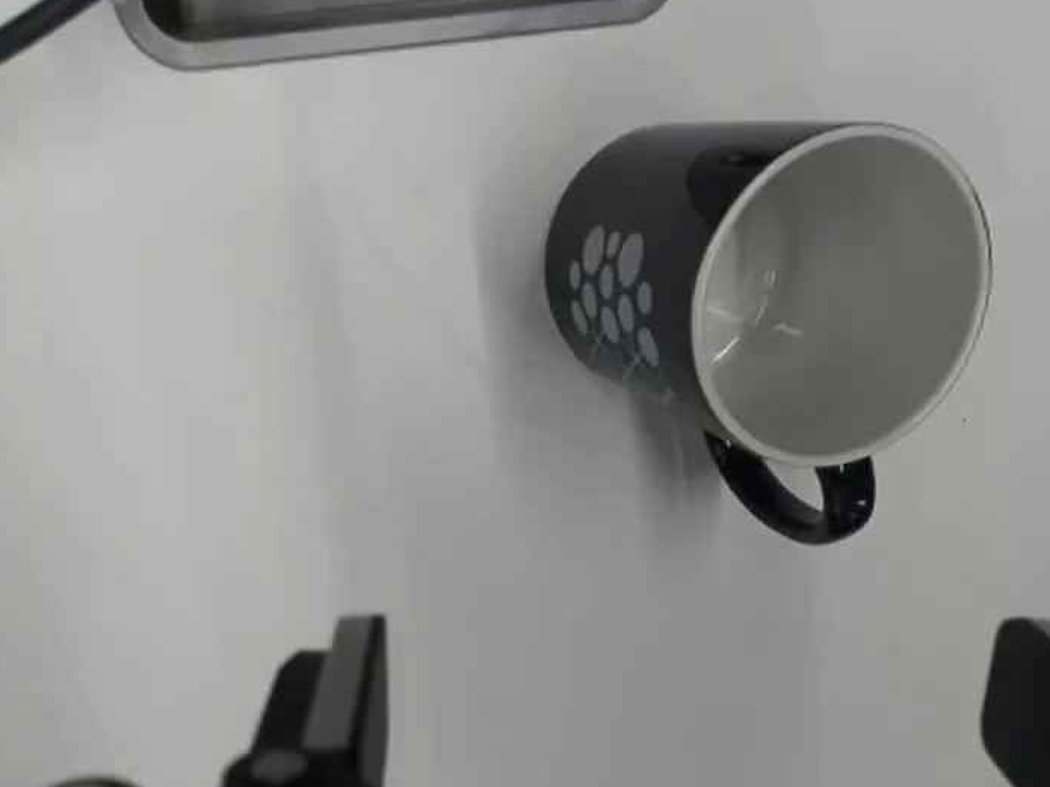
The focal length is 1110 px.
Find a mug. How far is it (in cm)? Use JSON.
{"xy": [769, 262], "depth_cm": 36.8}
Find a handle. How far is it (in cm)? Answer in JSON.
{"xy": [810, 526], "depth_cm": 31.9}
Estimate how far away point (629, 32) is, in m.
0.338
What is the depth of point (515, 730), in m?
0.400
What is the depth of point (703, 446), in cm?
38.9
